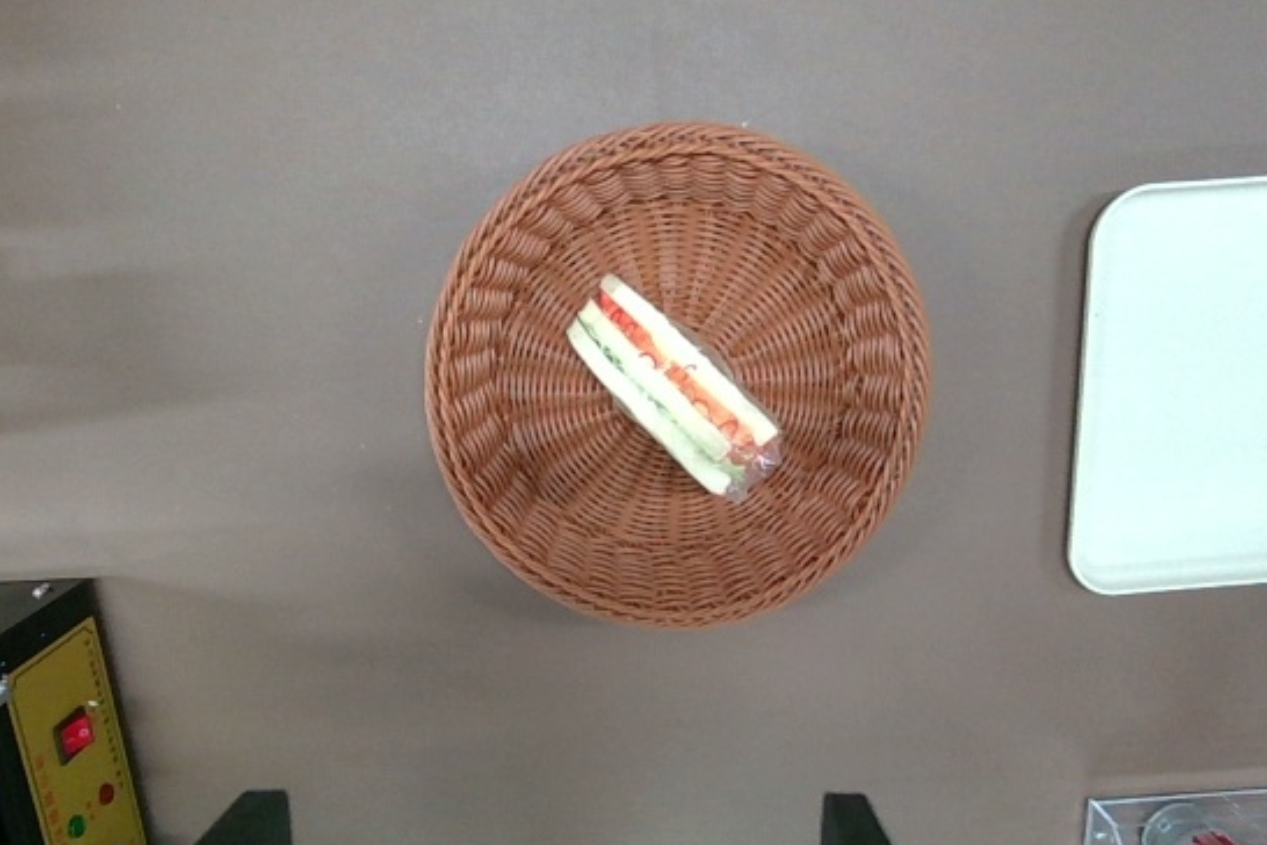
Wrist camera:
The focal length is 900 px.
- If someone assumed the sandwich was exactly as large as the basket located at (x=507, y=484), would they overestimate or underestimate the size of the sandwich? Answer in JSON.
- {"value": "overestimate"}
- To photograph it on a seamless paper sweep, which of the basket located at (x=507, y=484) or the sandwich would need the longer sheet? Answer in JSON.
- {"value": "the basket"}
